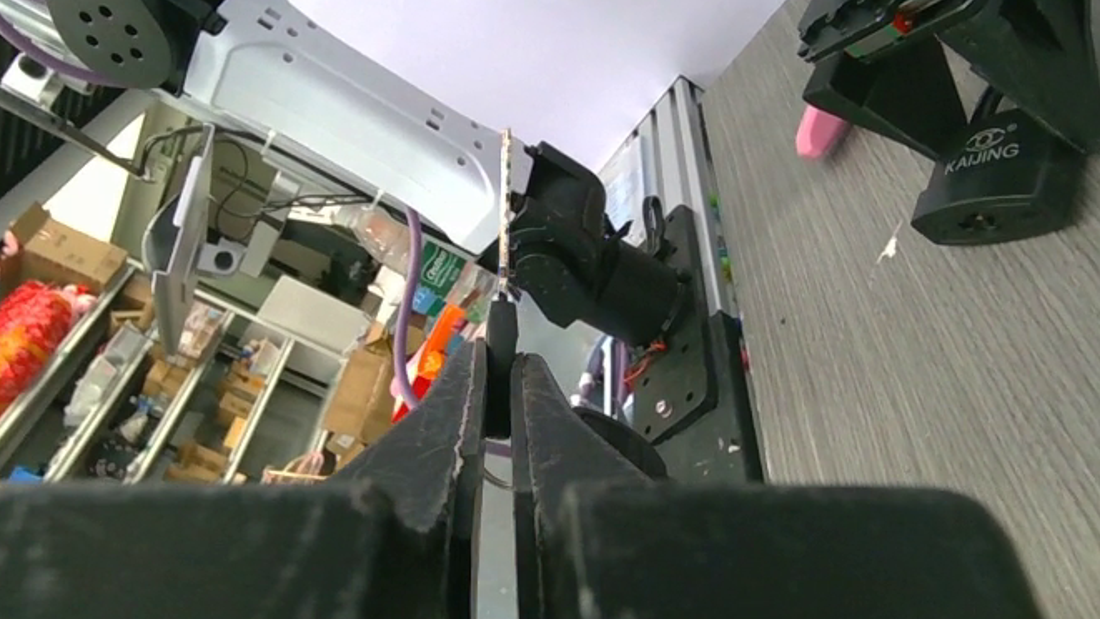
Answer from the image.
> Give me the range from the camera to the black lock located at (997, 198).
27.6 centimeters
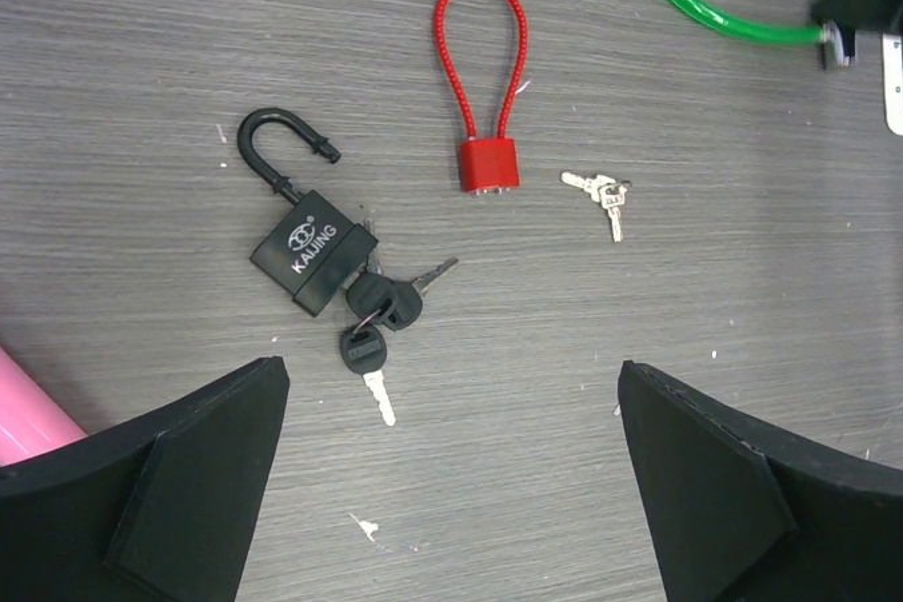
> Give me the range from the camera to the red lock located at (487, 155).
35.3 centimeters
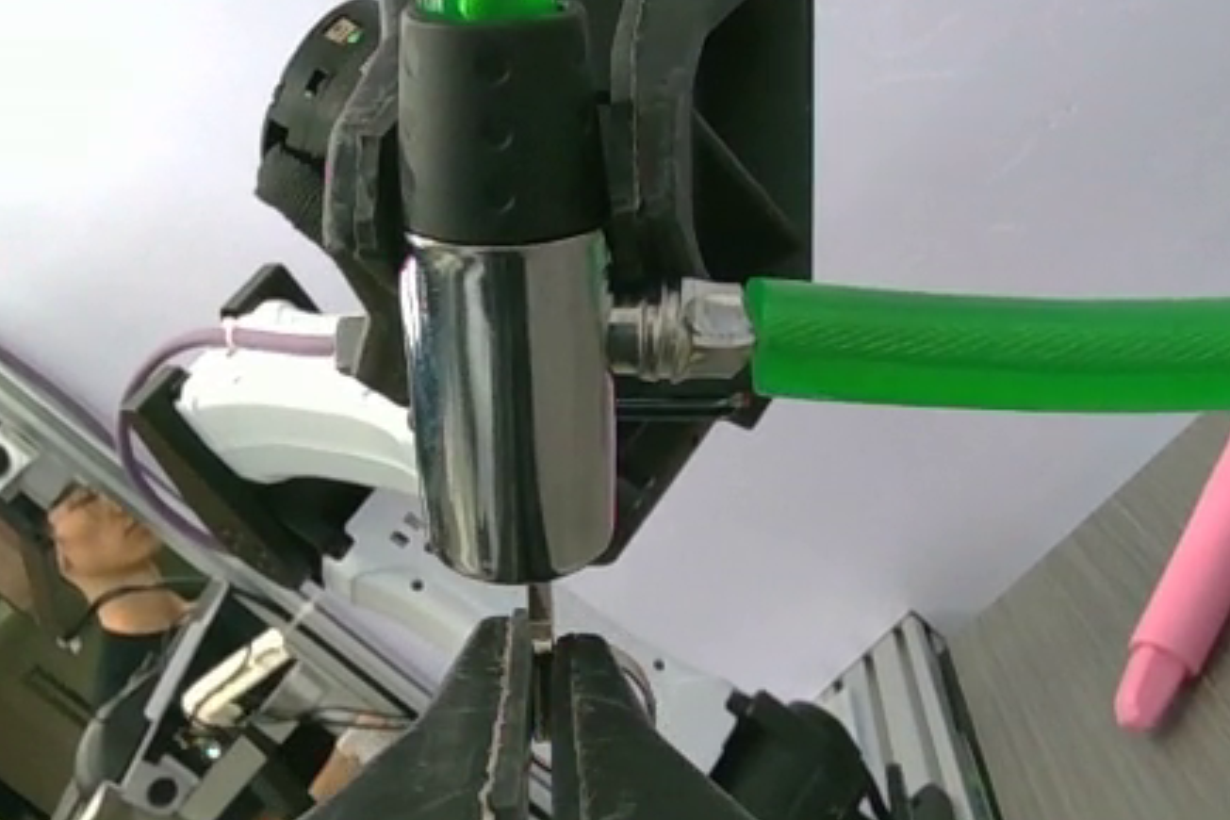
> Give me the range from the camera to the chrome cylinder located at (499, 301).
11.4 centimeters
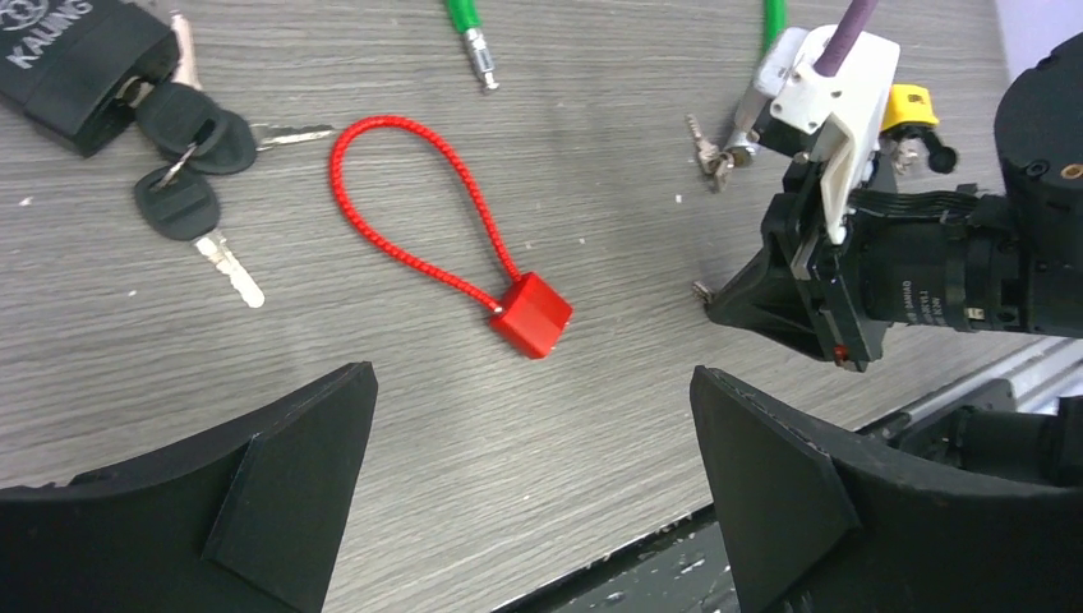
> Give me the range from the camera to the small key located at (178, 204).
21.4 centimeters
